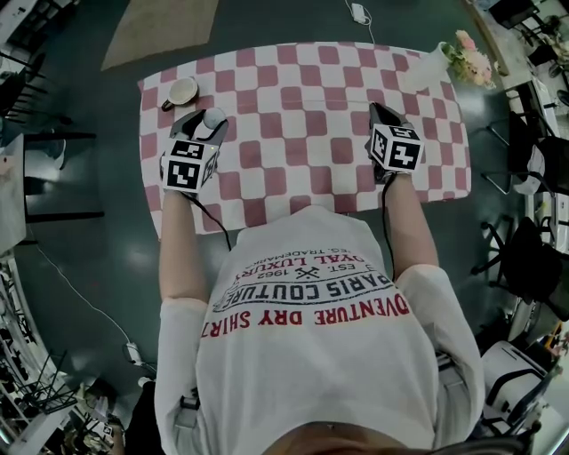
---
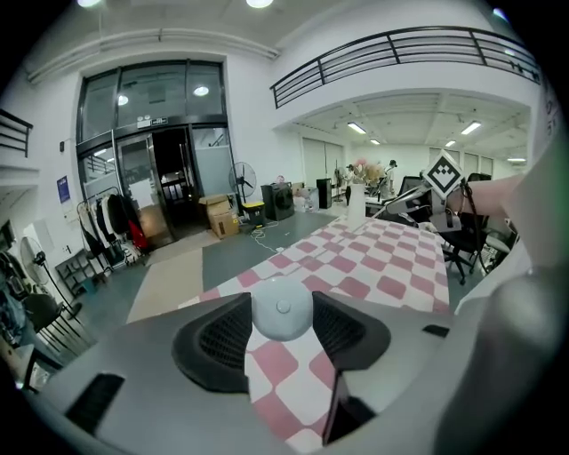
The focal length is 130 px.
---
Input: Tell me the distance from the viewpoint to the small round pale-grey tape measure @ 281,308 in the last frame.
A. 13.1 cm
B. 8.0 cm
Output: B.
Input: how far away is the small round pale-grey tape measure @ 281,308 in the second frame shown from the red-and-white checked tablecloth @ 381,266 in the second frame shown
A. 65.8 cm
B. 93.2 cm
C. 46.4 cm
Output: C.
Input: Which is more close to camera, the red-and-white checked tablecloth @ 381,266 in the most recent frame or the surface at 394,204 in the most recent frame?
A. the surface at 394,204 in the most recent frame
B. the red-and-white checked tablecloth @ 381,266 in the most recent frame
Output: A.
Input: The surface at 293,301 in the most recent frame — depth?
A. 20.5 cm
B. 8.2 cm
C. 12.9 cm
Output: B.
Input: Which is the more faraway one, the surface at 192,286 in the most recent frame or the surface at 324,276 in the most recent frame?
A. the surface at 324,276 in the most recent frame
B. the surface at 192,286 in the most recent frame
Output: B.
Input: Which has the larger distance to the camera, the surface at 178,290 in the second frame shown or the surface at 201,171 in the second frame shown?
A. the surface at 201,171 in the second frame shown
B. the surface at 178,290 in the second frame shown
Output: A.
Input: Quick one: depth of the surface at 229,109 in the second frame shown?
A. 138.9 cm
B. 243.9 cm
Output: B.
